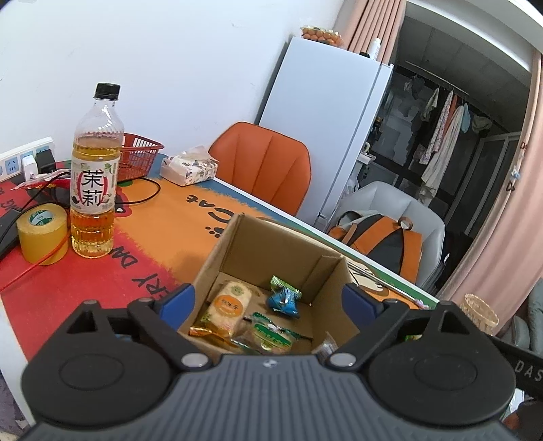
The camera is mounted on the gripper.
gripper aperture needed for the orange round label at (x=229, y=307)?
3 centimeters

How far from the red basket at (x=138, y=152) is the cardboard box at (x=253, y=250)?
37 centimeters

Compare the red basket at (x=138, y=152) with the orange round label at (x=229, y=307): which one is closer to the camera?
The orange round label

